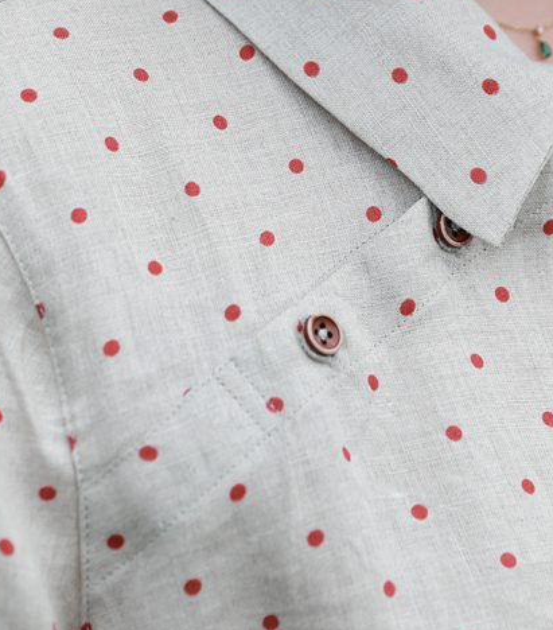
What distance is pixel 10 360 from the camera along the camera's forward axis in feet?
3.25

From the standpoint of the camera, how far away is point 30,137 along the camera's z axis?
103 cm

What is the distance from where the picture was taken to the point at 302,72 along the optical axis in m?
1.11

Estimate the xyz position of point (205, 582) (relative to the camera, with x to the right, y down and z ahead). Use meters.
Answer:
(-0.04, 0.16, 1.01)

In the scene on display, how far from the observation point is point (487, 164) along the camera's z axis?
3.62ft

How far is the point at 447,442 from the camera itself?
1.04 meters

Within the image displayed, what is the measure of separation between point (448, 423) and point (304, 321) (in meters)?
0.11

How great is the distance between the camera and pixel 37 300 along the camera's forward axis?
39.6 inches

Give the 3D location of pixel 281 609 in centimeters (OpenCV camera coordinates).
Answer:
(0, 18, 101)

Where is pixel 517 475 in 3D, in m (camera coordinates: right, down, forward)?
(0.15, 0.10, 1.05)

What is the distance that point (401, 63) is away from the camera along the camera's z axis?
1.13 meters

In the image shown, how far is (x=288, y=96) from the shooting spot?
3.64 feet

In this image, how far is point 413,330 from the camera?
106 cm
